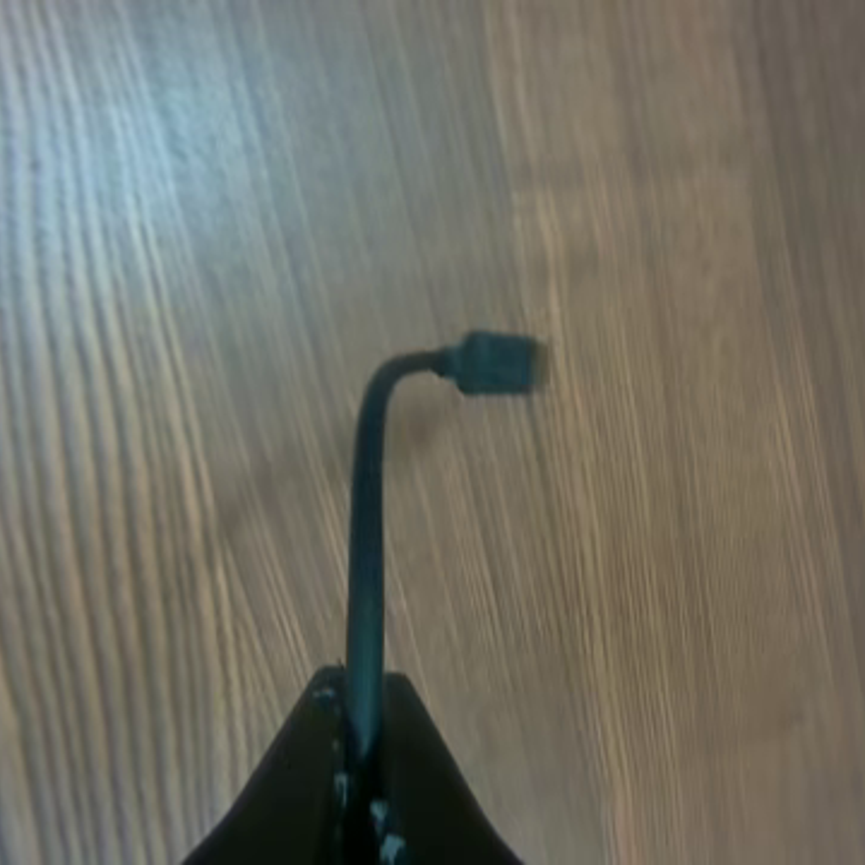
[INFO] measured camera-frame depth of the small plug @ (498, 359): 273 millimeters.
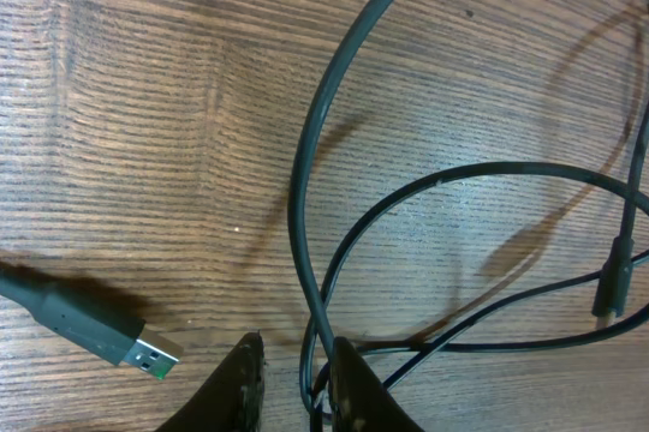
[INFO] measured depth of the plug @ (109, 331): 101 millimeters.
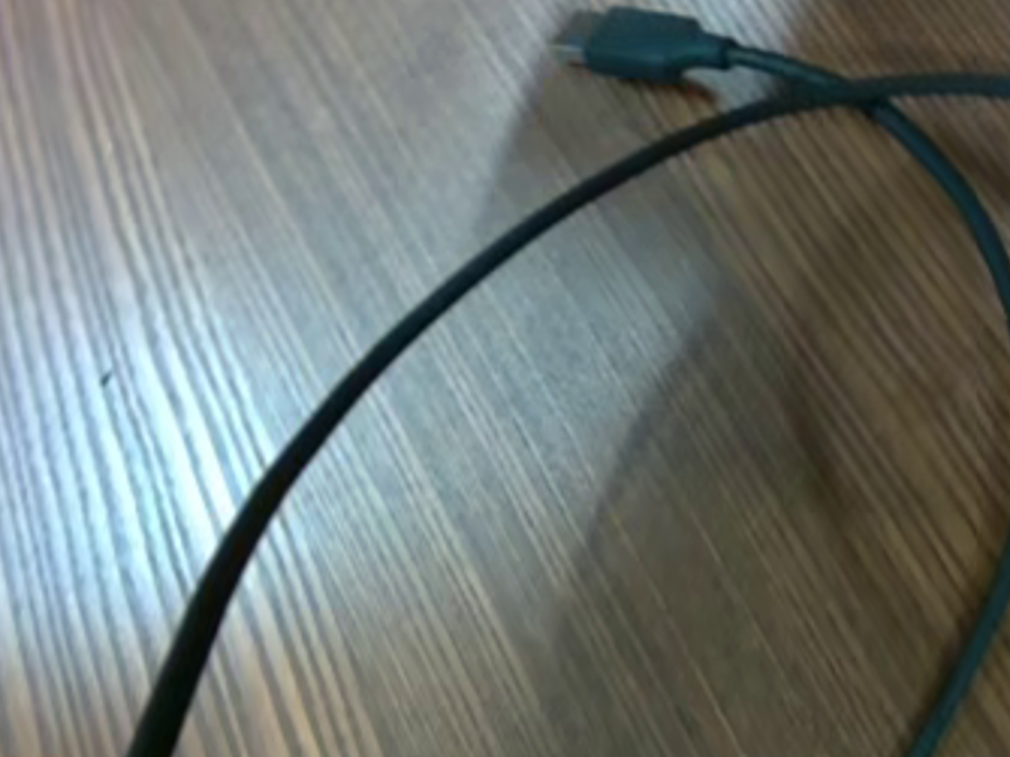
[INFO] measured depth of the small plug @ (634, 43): 222 millimeters.
